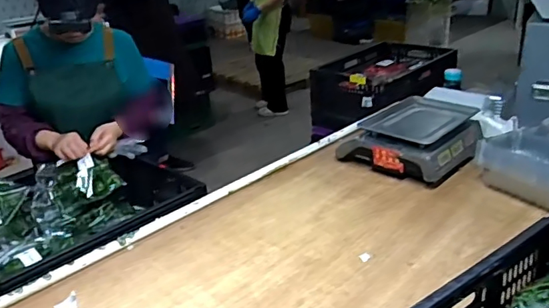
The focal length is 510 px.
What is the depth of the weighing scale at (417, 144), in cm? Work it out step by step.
Edges: (358, 124), (475, 153)
Real size ≈ 36.5 cm
Apparent size = sqrt((475 - 358)^2 + (153 - 124)^2) = 121 px
Distance from the camera = focal length * real size / apparent size = 510 * 36.5 / 121 = 153.8 cm
